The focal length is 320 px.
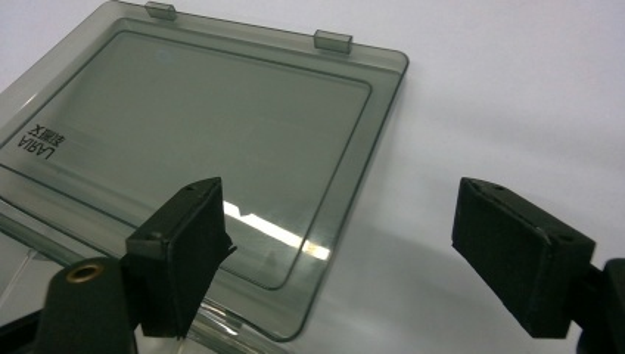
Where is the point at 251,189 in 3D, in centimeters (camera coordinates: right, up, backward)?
(-2.9, -0.6, -15.4)

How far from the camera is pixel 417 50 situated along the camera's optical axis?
0.166 m

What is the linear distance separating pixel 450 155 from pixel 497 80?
0.046 meters

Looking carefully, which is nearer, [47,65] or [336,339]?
[336,339]

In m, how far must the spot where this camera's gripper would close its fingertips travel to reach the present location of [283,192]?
0.044

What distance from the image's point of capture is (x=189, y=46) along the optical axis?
19.6 centimetres

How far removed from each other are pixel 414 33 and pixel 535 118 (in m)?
0.073

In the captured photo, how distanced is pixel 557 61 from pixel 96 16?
28.3cm

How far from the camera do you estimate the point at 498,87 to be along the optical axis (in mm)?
150

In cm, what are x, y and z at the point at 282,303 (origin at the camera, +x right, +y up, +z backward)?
(-1.2, -5.3, -13.4)

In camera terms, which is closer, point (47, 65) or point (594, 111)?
point (594, 111)

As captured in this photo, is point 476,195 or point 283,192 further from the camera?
point 283,192

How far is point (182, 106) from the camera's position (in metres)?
0.181

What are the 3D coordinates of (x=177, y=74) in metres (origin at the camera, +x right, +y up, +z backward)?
(-0.080, 0.061, -0.190)

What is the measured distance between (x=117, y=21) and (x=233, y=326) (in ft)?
0.702

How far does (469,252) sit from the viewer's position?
0.091 metres

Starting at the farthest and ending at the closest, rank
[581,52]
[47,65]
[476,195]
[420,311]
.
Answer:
[47,65], [581,52], [420,311], [476,195]

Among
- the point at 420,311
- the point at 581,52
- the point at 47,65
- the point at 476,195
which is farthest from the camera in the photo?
the point at 47,65

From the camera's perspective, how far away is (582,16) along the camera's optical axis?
0.154 meters

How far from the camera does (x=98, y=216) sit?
0.539 feet

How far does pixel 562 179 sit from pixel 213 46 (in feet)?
0.629

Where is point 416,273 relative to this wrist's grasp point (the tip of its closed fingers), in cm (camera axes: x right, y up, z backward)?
(3.3, -3.3, -1.7)

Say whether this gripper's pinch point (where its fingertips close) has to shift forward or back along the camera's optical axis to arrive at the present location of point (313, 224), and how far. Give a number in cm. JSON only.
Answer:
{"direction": "forward", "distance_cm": 3.1}

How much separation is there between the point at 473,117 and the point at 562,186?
1.79 inches

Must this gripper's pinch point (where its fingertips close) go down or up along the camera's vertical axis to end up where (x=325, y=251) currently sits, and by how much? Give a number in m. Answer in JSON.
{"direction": "down", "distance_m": 0.026}

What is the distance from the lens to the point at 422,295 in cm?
12.6

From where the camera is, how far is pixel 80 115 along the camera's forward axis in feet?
0.633
